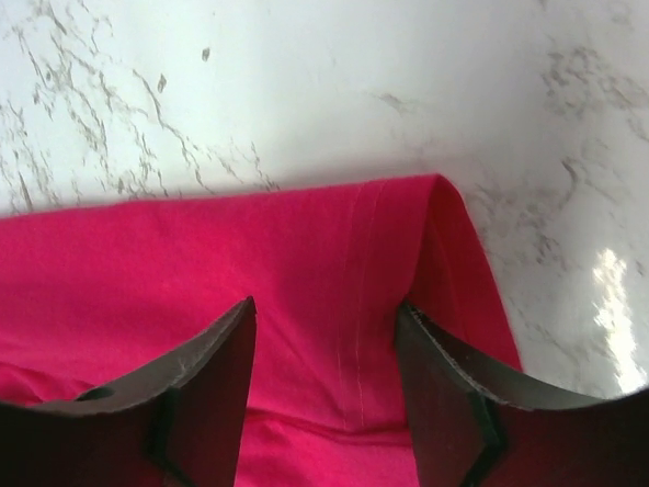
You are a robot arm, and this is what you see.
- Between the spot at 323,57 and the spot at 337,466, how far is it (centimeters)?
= 15.4
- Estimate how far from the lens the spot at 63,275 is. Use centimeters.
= 22.0
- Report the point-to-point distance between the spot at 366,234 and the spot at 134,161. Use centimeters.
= 12.8
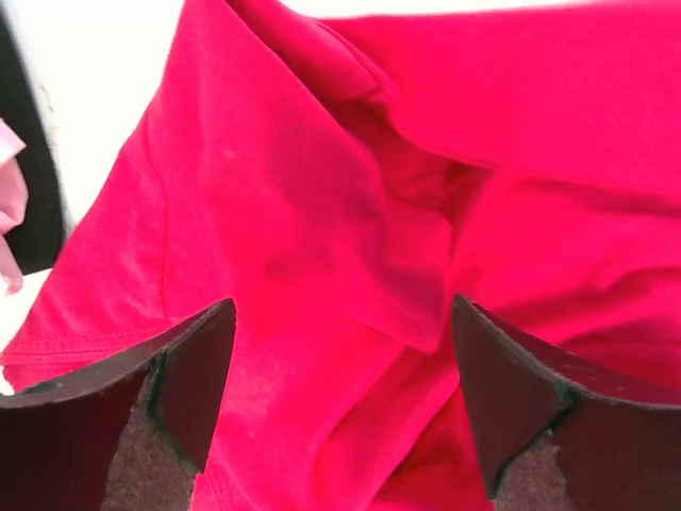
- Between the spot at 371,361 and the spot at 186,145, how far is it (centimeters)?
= 12.0
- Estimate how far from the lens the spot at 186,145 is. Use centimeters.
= 17.1
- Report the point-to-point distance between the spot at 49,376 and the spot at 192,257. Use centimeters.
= 10.7
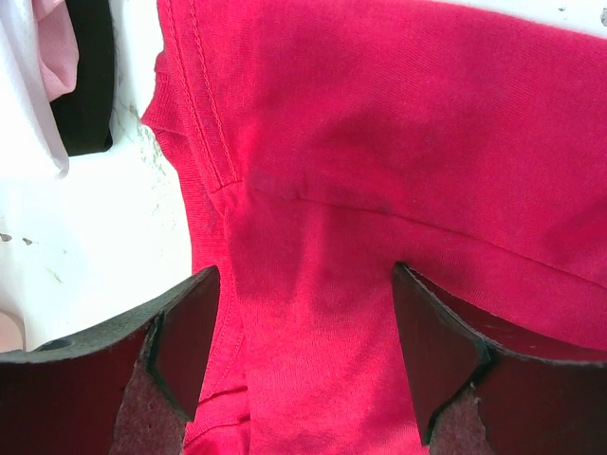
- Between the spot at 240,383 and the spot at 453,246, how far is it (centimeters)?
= 12.1
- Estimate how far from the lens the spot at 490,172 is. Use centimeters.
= 12.6
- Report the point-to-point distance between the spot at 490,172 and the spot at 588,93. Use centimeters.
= 3.7
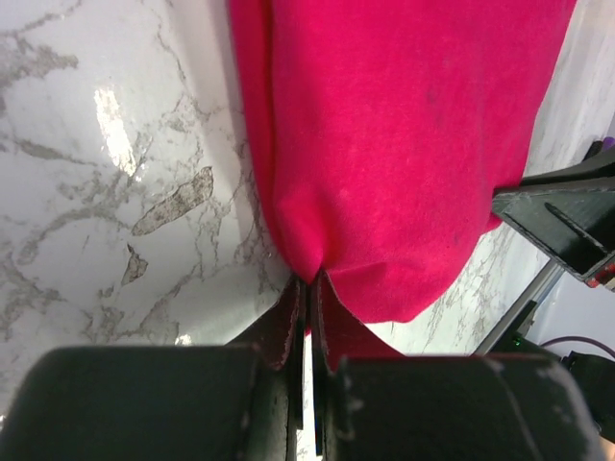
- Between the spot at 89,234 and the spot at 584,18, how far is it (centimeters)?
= 37.1
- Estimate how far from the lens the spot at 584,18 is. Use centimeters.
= 29.0
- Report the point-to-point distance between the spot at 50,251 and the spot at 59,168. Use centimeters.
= 2.0
